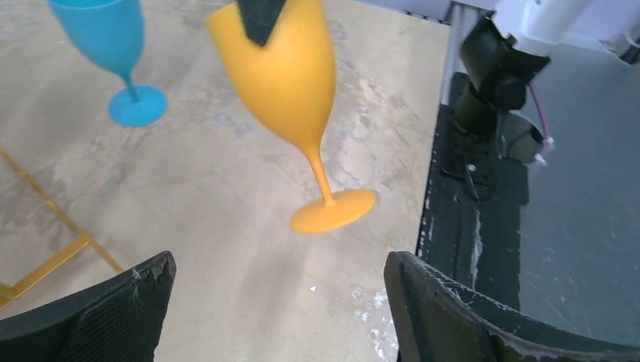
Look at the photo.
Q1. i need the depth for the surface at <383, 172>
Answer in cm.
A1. Around 48.9 centimeters.

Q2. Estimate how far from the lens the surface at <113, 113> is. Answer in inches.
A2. Around 19.3 inches.

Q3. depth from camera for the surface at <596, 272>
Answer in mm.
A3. Around 433 millimeters.

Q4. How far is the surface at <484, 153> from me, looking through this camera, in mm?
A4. Around 509 millimeters.

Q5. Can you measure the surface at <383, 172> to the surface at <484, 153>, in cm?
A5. Around 13.9 centimeters.

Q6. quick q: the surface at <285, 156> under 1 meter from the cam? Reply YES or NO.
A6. YES.

